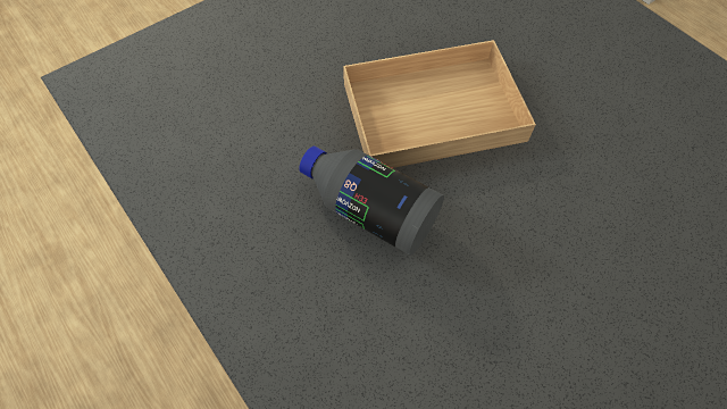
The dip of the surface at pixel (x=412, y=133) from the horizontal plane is 0°.
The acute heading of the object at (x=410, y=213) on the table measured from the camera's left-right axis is 33°.
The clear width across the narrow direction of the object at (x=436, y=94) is 4.8 inches.
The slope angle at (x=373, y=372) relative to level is 0°.
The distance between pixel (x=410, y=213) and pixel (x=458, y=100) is 7.9 inches.
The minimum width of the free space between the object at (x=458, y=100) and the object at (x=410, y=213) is 0.2 inches.
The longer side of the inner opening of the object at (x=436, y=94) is 6.9 inches.
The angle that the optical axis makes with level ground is 60°.
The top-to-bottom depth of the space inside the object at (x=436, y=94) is 1.1 inches.
